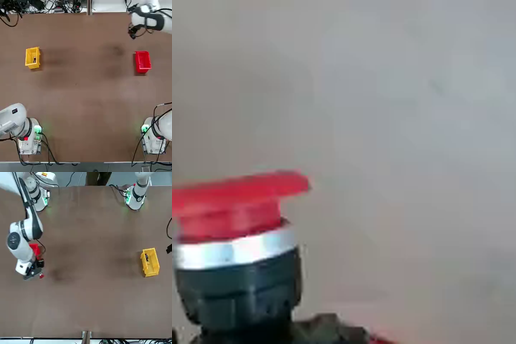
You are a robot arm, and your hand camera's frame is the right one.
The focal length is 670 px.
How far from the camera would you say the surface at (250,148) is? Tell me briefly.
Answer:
Around 31.2 cm.
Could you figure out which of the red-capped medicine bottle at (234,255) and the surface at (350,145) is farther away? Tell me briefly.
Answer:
The surface at (350,145), by depth.
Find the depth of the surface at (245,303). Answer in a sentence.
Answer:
The depth is 14.6 cm.
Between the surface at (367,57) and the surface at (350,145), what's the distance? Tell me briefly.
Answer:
Roughly 4.2 cm.
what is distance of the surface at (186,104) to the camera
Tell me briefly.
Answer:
Somewhere near 30.6 cm.
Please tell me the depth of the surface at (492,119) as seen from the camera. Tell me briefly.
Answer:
About 32.2 cm from the camera.
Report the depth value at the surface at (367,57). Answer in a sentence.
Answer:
I'd say 31.0 cm.
